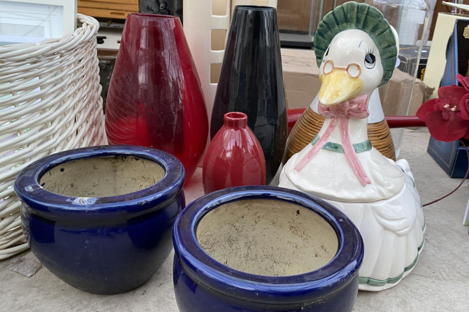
Give the depth of the blue gift box at x=452, y=67 relative to the camera. Give it in mm.
872

Give the depth of the ceramic duck figurine relative to the camera. Give it in mm.
607

Give the depth of the clear glass jar relative to the camera. Give it in mm.
945

Give the depth of pixel x=42, y=302 relative to the camera. Give it in mm.
581

Give the depth of pixel x=194, y=148 relative to the camera. Give it in mm.
732

Give the depth of the black ceramic vase with pattern at x=254, y=81 relative to the camera. Give it in mm.
704

How far does the camera sit from the large blue glazed planter at x=101, y=215? Give it in mm.
515

